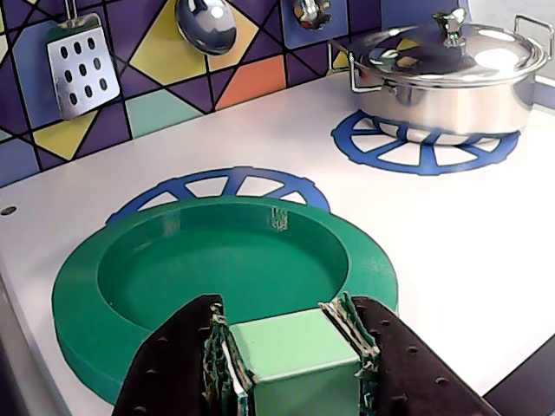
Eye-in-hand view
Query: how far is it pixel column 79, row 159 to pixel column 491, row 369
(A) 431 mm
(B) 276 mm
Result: B
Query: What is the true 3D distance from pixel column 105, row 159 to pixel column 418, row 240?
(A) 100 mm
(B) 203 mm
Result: B
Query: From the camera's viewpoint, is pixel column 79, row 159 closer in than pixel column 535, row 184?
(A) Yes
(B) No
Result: B
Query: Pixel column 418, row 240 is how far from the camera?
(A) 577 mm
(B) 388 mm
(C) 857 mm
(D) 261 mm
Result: D
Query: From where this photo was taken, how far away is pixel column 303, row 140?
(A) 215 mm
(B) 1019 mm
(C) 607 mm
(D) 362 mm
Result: D
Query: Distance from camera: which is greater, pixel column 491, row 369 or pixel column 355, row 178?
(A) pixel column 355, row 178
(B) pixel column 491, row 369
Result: A
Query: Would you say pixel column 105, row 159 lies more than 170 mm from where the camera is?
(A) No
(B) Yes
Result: B
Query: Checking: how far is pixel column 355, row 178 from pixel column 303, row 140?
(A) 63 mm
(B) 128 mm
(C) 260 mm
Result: A
